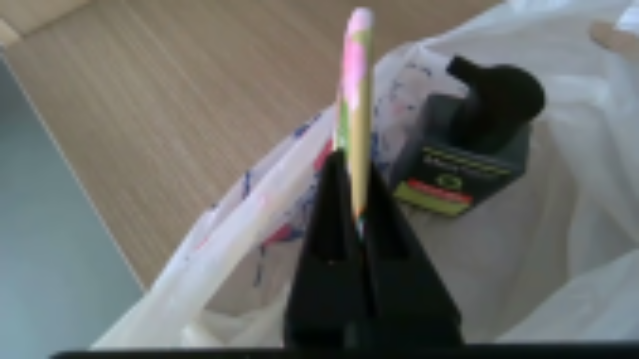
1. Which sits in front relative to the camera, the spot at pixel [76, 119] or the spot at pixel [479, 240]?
The spot at pixel [479, 240].
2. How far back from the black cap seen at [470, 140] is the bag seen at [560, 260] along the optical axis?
73 millimetres.
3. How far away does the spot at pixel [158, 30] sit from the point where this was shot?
311 millimetres.
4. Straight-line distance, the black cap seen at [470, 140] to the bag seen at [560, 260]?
149 millimetres.
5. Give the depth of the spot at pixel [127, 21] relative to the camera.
318 millimetres.
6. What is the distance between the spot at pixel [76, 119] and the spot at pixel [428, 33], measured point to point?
321 millimetres.
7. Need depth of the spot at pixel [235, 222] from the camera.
159 millimetres.
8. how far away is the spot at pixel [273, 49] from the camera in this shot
293 millimetres.
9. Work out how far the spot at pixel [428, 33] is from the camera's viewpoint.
288 millimetres.
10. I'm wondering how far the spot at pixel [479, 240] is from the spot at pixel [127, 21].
377 millimetres.
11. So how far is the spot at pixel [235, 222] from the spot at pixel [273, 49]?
193 millimetres.
